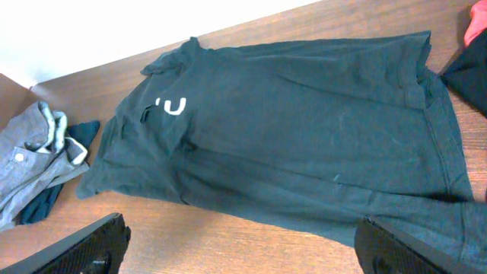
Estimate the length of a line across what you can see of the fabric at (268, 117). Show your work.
Physical span ~ 66.2 cm
Endpoints: (130, 93), (462, 151)
Span in the image = sqrt((462 - 130)**2 + (151 - 93)**2) = 337 px
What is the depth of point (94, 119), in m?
0.680
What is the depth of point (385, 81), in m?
0.396
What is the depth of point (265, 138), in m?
0.436
